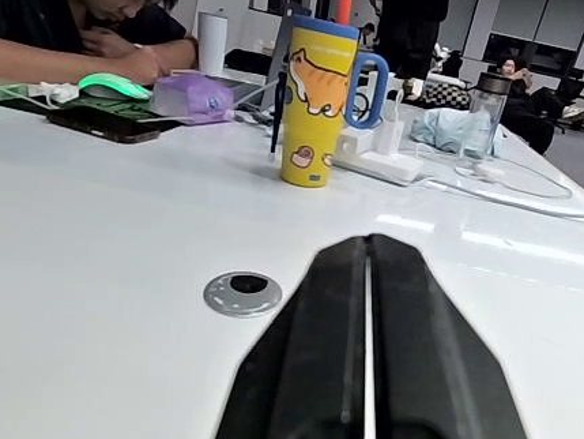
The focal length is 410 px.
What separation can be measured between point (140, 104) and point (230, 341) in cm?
66.7

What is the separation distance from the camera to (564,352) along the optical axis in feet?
0.977

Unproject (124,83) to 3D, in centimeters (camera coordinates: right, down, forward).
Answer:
(-31.0, -25.5, 84.6)

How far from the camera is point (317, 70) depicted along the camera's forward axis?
49.9 cm

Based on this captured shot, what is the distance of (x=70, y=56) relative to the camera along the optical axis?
0.877m

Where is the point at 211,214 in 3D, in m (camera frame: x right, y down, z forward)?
(-0.081, -0.005, 0.446)

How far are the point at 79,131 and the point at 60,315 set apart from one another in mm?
434

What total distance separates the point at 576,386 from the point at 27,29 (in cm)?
113.2

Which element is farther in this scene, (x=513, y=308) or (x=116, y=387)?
(x=513, y=308)

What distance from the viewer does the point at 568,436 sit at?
225mm

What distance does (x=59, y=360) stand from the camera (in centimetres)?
24.8

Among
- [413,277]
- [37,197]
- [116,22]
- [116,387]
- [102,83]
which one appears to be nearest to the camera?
[413,277]

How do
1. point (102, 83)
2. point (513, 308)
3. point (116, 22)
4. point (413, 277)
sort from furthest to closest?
point (116, 22) → point (102, 83) → point (513, 308) → point (413, 277)

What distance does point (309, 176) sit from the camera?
1.836ft

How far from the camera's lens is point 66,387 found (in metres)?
0.231

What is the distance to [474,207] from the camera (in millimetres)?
586

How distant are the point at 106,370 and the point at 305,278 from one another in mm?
208

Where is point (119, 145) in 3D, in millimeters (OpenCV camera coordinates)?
(-232, -101, 612)

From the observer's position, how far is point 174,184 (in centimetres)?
50.6

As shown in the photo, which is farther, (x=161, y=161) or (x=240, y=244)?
(x=161, y=161)

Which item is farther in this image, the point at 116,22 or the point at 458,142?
the point at 116,22

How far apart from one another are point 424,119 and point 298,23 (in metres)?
0.553

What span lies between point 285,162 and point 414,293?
1.670 ft
